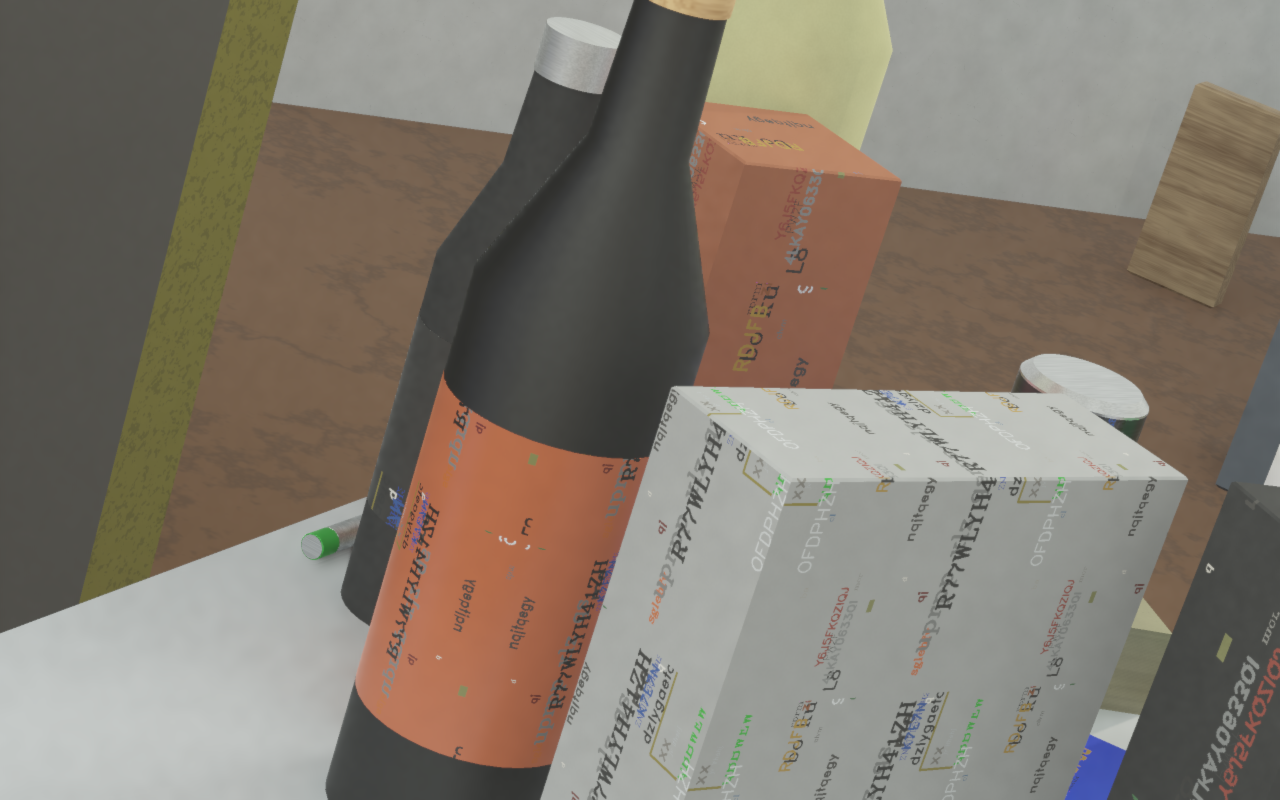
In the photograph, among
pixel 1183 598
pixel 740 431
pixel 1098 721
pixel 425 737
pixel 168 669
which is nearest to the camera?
pixel 740 431

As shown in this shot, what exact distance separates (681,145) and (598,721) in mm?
174

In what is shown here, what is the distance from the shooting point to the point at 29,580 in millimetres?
1580

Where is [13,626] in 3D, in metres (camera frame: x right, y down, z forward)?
(-0.327, 0.118, 1.585)

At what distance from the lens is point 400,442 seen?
1097 mm

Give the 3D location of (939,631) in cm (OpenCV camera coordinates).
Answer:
(8.6, 6.7, 87.7)

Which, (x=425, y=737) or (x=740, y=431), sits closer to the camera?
(x=740, y=431)

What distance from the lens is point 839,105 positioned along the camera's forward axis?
114.4cm

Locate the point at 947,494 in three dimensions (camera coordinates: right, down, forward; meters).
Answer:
(0.086, 0.026, 0.851)

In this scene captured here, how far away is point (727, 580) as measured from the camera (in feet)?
2.734

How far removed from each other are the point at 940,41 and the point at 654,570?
11.973 feet

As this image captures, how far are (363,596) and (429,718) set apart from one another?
17.0 centimetres

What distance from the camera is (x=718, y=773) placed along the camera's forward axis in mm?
850

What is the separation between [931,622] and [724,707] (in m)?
0.072

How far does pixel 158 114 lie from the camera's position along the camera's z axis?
59.14 inches

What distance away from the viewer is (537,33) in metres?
4.129

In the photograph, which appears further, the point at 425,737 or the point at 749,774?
the point at 425,737

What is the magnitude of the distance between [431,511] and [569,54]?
19.3cm

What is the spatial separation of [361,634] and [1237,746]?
0.352 m

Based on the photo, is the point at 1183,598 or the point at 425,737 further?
the point at 1183,598

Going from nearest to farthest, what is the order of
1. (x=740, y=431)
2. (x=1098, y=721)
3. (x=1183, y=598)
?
(x=740, y=431) → (x=1098, y=721) → (x=1183, y=598)

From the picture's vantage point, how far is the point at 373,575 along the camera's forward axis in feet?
3.646

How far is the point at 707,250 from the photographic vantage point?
1.067m
